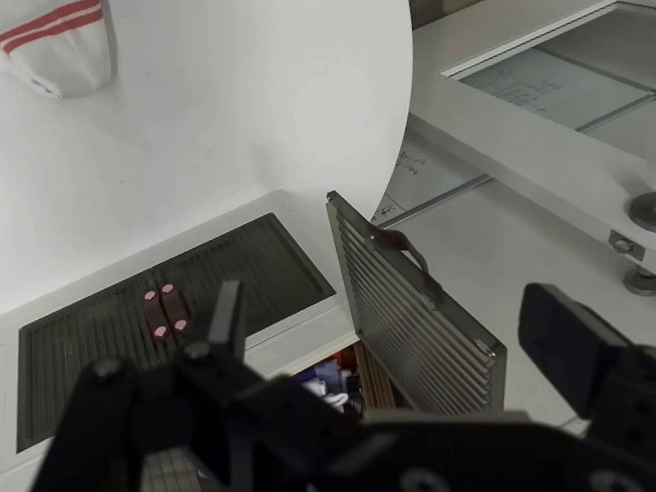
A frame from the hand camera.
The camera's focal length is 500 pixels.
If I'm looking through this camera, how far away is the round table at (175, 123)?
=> 63.0 cm
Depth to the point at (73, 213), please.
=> 63.3 cm
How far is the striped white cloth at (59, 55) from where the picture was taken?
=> 49.7 cm
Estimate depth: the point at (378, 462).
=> 7.6 cm
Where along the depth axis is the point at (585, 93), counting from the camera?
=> 117.5 cm
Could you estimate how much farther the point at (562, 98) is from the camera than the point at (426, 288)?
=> 84.2 cm
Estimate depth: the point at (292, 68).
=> 66.7 cm
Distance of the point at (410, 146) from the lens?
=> 117.1 cm
